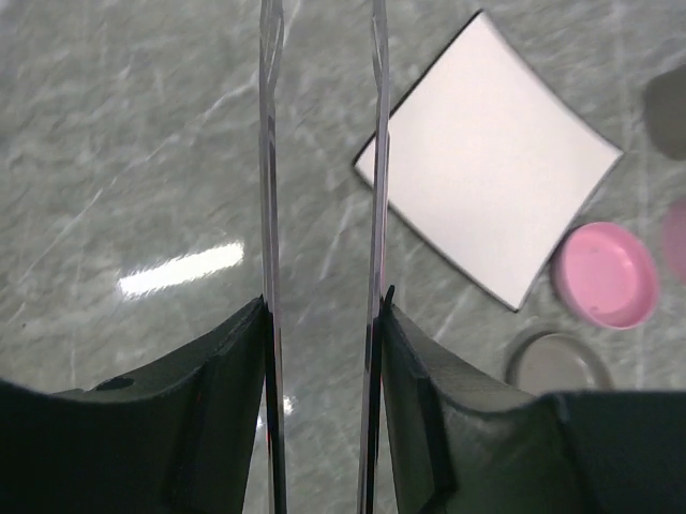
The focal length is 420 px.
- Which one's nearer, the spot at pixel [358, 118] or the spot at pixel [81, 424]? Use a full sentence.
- In the comparison between the spot at pixel [358, 118] and the spot at pixel [81, 424], the closer to the camera is the spot at pixel [81, 424].
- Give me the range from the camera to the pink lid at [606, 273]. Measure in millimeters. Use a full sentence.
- The camera is separated from the pink lid at [606, 273] by 449 mm.
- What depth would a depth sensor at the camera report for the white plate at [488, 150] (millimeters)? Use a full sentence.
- Along the camera's viewing axis, the white plate at [488, 150] is 415 mm out.
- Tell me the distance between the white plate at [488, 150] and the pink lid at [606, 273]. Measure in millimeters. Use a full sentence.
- The distance from the white plate at [488, 150] to the pink lid at [606, 273] is 190 mm.
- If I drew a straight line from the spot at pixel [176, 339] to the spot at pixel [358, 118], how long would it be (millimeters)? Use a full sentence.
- In the real scene, the spot at pixel [176, 339] and the spot at pixel [358, 118] are separated by 257 mm, point to point.
